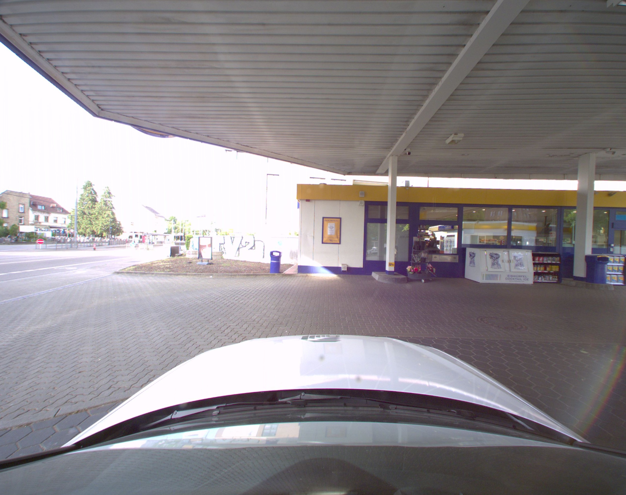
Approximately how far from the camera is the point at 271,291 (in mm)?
6897

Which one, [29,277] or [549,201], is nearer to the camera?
[549,201]

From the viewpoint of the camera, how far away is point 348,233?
9.32m

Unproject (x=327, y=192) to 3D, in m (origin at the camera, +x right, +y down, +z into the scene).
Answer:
(0.40, -2.08, 9.28)

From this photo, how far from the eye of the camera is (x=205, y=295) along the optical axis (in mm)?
6527

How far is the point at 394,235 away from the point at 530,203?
5607 millimetres

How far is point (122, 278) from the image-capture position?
1007 cm

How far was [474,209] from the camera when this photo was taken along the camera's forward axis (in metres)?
10.3

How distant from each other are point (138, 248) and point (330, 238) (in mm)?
36954

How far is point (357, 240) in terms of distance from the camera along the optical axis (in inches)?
368

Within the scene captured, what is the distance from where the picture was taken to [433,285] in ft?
24.9

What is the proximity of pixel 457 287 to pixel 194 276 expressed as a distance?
9.86 metres

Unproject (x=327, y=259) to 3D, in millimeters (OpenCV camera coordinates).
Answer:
(396, 542, 9379)

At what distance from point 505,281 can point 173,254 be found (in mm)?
24543

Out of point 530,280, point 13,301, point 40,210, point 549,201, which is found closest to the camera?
point 13,301

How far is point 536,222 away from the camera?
1399 centimetres

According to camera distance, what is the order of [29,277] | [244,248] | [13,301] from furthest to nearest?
[244,248] > [29,277] > [13,301]

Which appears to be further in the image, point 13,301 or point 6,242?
point 6,242

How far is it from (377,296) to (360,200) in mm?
4172

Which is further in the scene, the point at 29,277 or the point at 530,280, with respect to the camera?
the point at 29,277

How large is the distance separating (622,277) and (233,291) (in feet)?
45.0

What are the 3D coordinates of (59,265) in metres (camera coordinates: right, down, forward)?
(-16.23, 1.17, 14.72)

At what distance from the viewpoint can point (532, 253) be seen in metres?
9.00
